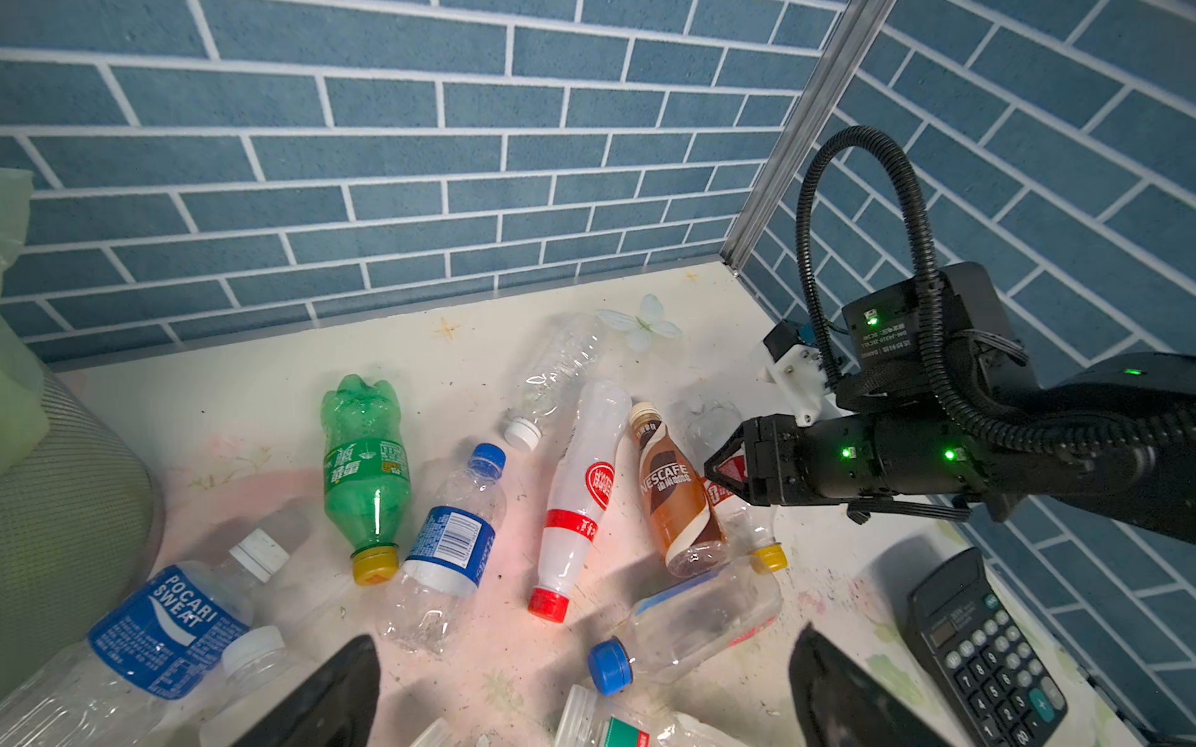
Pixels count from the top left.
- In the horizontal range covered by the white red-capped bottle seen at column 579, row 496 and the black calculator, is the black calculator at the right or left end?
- right
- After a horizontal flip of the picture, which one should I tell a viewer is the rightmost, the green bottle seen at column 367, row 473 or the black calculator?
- the green bottle
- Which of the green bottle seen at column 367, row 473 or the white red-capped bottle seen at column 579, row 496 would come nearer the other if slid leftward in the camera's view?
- the white red-capped bottle
